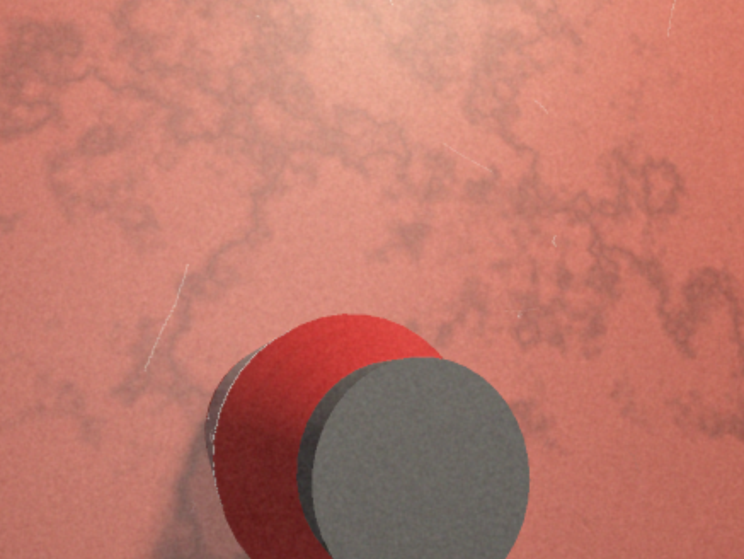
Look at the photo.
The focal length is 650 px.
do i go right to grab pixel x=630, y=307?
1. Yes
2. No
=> 1. Yes
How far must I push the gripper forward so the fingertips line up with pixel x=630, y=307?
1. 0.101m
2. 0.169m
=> 2. 0.169m
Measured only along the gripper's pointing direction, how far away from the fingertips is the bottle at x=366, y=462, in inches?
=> 0.3in.
